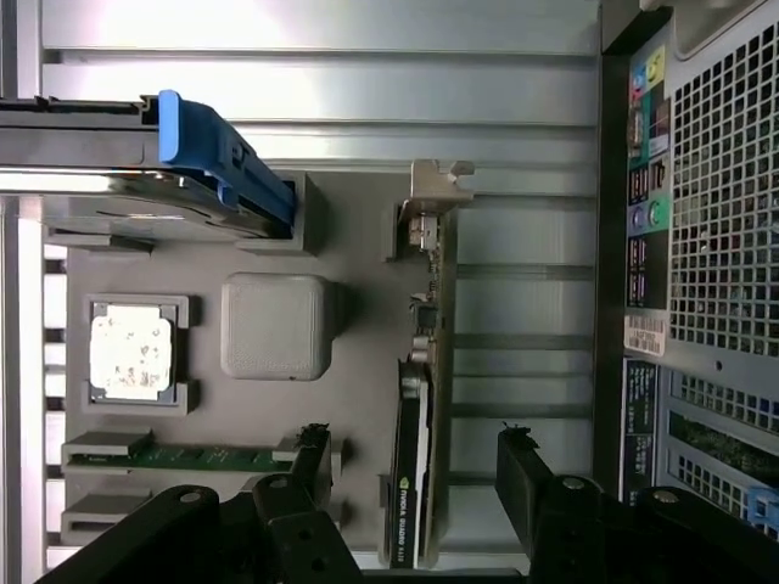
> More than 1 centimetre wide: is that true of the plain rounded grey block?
yes
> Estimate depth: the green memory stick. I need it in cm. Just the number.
25.5
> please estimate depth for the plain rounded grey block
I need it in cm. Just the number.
12.7
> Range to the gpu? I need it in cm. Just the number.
19.4
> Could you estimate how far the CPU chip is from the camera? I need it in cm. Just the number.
25.2
